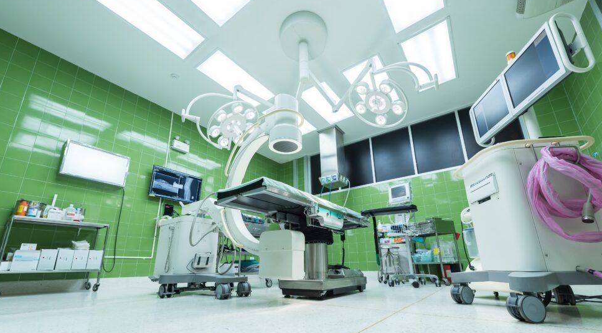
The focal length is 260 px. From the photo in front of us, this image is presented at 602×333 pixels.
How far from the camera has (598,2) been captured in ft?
9.30

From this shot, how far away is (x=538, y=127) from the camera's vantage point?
1.81 m

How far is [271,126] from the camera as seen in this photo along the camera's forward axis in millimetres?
2276

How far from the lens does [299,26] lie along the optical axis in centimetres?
331

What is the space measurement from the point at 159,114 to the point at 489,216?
5254 mm

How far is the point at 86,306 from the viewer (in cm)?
179

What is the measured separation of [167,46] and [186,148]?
79.8 inches

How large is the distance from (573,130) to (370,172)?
3.35m

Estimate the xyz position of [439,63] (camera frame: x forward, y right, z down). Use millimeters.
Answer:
(4202, 2179, -1616)

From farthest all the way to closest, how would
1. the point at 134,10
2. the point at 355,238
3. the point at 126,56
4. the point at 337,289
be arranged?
the point at 355,238, the point at 126,56, the point at 134,10, the point at 337,289

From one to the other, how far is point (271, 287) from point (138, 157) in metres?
3.09

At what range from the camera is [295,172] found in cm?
732

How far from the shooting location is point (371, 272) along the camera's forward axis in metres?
5.16

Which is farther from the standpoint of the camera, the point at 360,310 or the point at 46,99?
the point at 46,99

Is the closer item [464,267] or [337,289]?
[337,289]

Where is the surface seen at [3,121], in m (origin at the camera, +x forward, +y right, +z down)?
(3.20, -3.68, -0.55)

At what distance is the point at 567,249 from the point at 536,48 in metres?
1.19

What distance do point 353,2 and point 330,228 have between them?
271 centimetres

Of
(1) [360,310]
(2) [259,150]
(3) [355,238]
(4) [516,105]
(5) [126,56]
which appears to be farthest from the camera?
(2) [259,150]

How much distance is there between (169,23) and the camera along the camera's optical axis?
3384 mm

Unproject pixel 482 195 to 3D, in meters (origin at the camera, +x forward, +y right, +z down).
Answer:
(1.45, 0.98, 0.16)

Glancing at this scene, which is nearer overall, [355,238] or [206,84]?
[206,84]

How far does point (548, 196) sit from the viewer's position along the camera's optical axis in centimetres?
113
